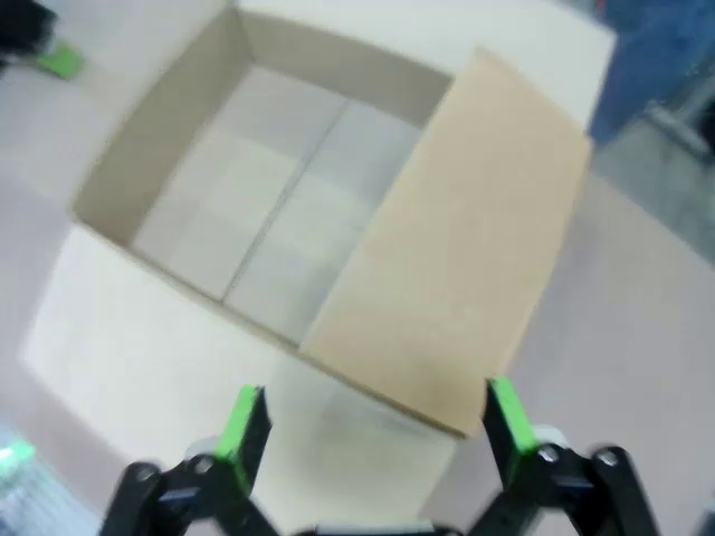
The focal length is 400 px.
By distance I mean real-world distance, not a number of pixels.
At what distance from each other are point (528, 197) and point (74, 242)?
13.88 inches

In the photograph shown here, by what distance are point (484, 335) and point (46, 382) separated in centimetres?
34.2

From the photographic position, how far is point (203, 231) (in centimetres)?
37.6

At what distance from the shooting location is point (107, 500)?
1.079ft

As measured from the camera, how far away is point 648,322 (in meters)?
0.349

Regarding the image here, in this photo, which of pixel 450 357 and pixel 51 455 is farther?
pixel 51 455

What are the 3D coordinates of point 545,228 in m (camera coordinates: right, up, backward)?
(0.128, 0.033, -0.255)

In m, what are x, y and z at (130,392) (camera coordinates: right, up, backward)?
(-0.165, -0.084, -0.252)

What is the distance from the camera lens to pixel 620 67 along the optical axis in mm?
613

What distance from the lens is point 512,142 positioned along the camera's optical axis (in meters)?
0.252

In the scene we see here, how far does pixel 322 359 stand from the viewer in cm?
21.8

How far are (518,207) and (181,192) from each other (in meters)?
0.321

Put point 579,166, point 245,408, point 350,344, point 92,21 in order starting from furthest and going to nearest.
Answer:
point 92,21, point 579,166, point 350,344, point 245,408

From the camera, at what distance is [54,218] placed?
390mm

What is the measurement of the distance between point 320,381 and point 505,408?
158 mm

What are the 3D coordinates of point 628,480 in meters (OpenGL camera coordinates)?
(0.063, -0.048, -0.071)

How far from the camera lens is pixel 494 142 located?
0.249 meters

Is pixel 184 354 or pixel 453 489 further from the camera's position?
pixel 453 489

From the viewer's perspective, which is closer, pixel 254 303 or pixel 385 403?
pixel 385 403

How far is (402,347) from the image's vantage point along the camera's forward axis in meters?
0.229

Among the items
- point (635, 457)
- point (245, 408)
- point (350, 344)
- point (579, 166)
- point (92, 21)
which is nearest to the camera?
point (245, 408)

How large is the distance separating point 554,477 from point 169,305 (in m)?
0.258
